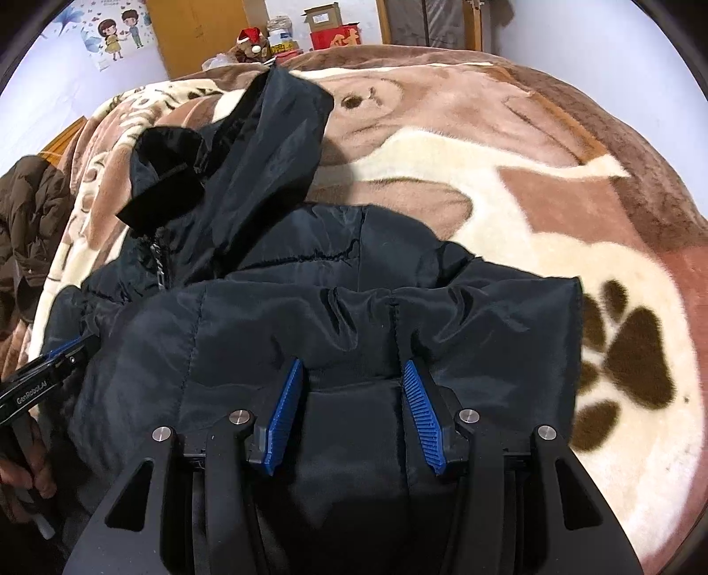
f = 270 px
1. Which is more close to camera, pixel <238, 255> or pixel <392, 267>?
pixel <392, 267>
2. i need the depth for pixel <498, 236>
I need it in centimetres. Number only.
18.3
3. Can you tell if pixel <507, 101> is more than 20 cm away from the camera? (yes/no)
yes
4. What distance separates pixel <348, 162> from the camera (centimetres)? Number only.
28.1
5. Estimate depth: pixel <280, 205>. I need it in centimetres. Number only.
17.0
6. Find the depth of pixel <165, 351>. I need it in centimetres. Number only.
12.4
7. Estimate the real-world distance between pixel <280, 205> and pixel <507, 101>. I need it in centimetres. Number only.
44.9
